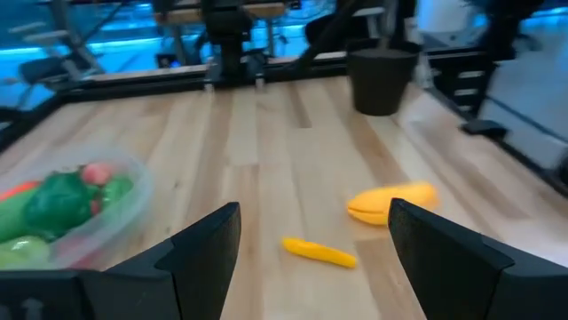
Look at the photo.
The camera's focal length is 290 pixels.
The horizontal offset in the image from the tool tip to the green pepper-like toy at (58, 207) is 20.0 cm to the left.
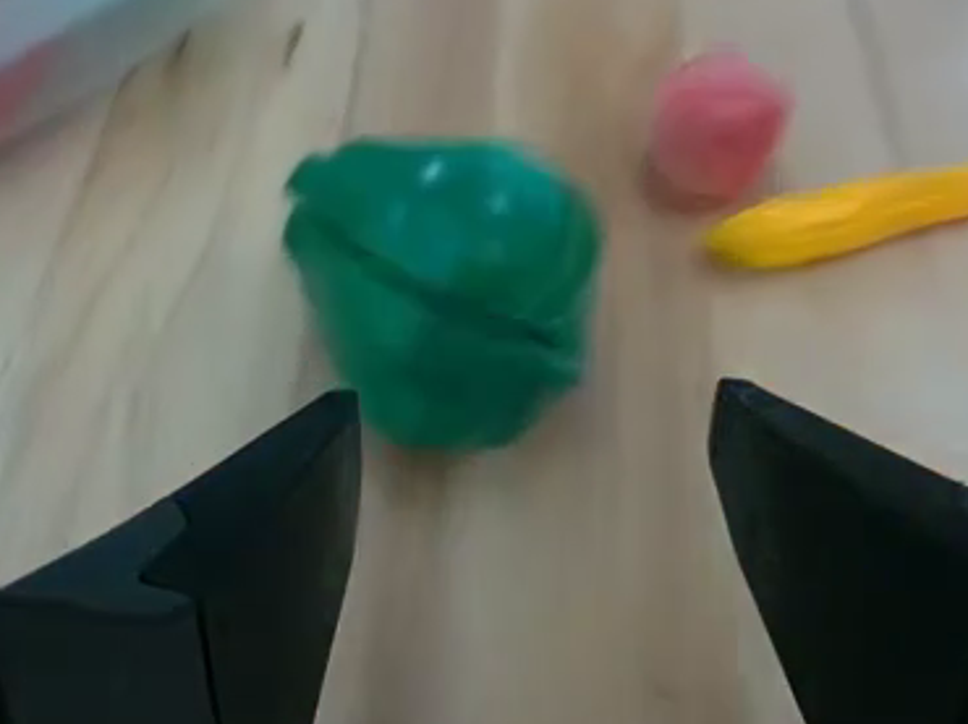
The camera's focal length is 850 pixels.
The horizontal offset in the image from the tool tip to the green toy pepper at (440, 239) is 1.2 cm to the left.
